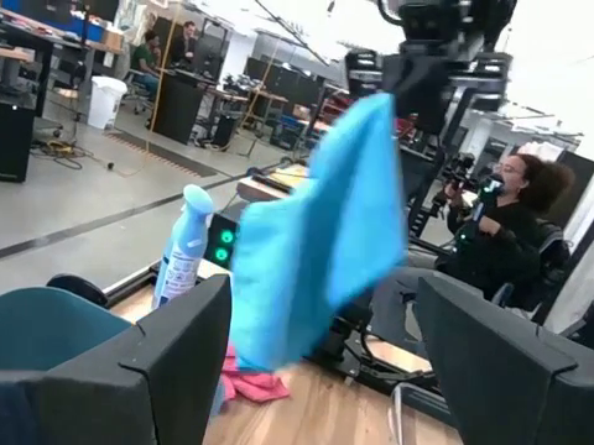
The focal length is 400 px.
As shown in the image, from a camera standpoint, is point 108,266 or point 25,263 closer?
point 25,263

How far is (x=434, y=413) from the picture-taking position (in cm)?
70.0

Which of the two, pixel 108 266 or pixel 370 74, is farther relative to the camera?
pixel 108 266

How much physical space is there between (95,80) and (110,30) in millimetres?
634

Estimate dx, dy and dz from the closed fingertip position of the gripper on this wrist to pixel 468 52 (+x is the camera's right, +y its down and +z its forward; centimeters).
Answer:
(17.9, -20.6, 33.0)

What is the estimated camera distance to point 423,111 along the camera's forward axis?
431mm

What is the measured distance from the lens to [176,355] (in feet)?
0.218

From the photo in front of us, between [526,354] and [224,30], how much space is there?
6113mm

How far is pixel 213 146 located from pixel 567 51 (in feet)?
15.056

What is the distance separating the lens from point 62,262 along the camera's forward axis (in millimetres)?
2313

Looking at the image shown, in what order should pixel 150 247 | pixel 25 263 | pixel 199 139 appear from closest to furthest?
1. pixel 25 263
2. pixel 150 247
3. pixel 199 139

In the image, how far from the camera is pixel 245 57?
5575mm

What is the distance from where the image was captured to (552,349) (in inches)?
2.63

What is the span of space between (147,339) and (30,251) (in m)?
2.719

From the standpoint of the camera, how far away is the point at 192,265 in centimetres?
62.8

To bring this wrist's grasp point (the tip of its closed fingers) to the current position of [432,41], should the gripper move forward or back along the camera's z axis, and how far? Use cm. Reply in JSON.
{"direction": "forward", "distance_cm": 31.6}

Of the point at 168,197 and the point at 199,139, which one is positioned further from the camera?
the point at 199,139

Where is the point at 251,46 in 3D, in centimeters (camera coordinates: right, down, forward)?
(-62.4, -243.1, 552.4)

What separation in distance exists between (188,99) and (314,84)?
175.8cm

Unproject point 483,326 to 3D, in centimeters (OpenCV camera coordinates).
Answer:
(3.5, 2.0, 7.6)

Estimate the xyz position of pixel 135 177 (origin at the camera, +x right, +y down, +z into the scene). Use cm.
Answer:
(-164.5, -45.9, 405.6)

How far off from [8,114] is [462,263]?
315.9 centimetres

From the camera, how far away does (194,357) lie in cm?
7.5

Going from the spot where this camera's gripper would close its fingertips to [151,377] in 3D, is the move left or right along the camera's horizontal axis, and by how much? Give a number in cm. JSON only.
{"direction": "left", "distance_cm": 3.0}

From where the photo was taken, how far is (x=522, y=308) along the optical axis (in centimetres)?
189.0

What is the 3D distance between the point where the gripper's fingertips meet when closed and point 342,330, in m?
0.641

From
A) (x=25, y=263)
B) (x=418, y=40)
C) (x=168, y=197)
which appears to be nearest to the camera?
(x=418, y=40)
